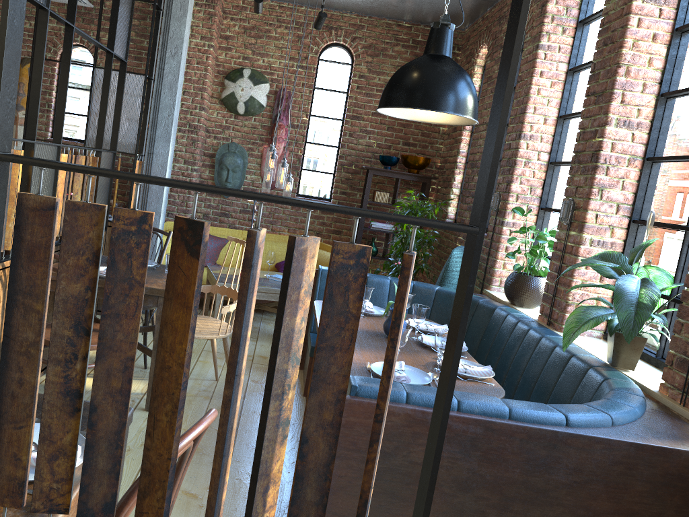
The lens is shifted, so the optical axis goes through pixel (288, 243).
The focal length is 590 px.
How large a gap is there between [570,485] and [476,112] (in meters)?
1.77

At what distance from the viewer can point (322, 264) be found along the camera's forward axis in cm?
629

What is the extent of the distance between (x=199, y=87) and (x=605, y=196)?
4313 mm

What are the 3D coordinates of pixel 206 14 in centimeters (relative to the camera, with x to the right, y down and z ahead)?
(-87, -240, 623)

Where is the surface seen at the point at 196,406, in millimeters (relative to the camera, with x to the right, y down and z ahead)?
(-549, 984, 3579)

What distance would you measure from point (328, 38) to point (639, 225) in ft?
14.0

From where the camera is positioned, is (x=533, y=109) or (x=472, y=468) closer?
(x=472, y=468)

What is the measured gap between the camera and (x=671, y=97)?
3138mm

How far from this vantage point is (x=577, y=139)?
137 inches

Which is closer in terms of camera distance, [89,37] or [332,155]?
[89,37]

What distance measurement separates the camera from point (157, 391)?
93 cm

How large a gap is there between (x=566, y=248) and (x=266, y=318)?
3200 millimetres

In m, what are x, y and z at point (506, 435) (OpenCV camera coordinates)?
(0.71, 0.62, 1.91)

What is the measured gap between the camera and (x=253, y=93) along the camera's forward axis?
6.54m

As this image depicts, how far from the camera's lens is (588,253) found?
3.28 meters

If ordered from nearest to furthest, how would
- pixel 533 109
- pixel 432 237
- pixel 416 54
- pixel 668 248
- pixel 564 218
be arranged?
pixel 668 248 → pixel 564 218 → pixel 533 109 → pixel 432 237 → pixel 416 54

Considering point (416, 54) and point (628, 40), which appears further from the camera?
point (416, 54)

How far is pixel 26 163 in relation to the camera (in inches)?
33.9

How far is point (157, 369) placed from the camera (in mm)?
927

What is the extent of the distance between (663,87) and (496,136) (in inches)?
116

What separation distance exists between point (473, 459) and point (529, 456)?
180mm

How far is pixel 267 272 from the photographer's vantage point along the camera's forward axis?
5666 mm

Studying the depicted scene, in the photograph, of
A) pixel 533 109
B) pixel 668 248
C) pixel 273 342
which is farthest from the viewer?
pixel 533 109
